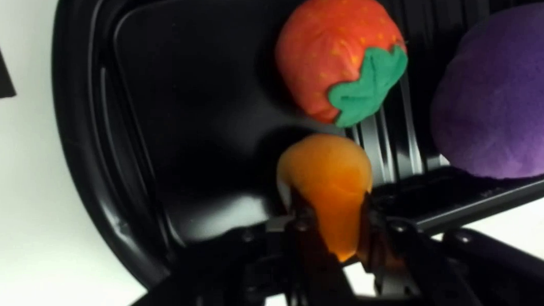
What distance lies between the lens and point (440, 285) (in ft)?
0.303

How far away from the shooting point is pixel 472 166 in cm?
18.1

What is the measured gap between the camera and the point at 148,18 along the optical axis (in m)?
0.168

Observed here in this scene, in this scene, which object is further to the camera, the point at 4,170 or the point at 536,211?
the point at 536,211

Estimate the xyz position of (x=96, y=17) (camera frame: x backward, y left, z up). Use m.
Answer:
(-0.141, 0.066, 0.051)

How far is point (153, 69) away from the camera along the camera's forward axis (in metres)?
0.171

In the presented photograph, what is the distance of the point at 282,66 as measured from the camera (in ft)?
0.516

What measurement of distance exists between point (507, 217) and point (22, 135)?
10.64 inches

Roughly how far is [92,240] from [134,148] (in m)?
0.050

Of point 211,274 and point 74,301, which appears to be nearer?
point 211,274

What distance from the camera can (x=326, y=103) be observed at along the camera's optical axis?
0.151m

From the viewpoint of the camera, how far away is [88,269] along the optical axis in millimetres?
179

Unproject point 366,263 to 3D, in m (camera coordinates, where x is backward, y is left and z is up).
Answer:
(-0.142, -0.035, -0.041)

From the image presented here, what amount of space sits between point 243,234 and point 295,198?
41 millimetres

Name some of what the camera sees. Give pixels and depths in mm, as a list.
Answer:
- black tray (198, 75): 177 mm
- orange fruit (327, 158): 157 mm
- rounded purple fruit (518, 90): 156 mm

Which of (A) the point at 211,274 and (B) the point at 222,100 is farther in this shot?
(B) the point at 222,100

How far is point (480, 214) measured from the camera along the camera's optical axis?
199 millimetres

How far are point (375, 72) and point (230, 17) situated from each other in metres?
0.074
